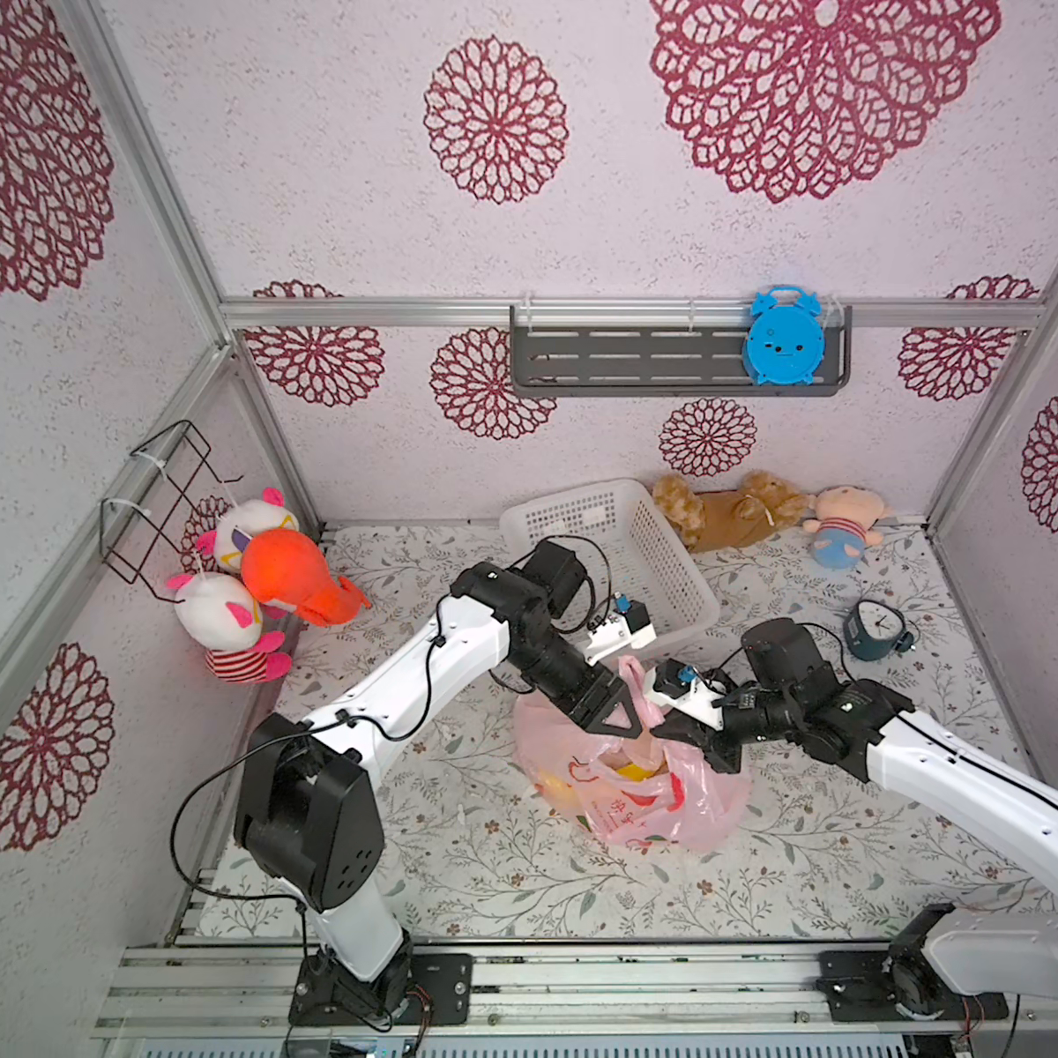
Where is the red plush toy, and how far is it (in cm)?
(294, 569), 89.4 cm
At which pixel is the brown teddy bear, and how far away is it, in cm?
(752, 514), 109.1 cm
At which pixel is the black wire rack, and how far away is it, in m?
(142, 520), 0.764 m
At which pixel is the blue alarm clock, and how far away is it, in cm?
(785, 331), 91.7 cm
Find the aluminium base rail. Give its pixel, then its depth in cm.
(503, 991), 76.8 cm
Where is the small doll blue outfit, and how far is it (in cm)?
(844, 525), 114.2 cm
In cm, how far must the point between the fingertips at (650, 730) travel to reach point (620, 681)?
10.8
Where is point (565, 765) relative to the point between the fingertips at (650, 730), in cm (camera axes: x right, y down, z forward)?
-10.0, 4.5, 1.2
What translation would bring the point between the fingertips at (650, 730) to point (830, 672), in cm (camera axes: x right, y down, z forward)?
16.3, -8.7, -13.6
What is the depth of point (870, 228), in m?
0.878
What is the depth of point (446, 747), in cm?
95.1
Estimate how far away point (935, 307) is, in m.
0.954
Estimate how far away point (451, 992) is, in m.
0.747
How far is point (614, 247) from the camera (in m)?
0.899
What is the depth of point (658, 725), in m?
0.752
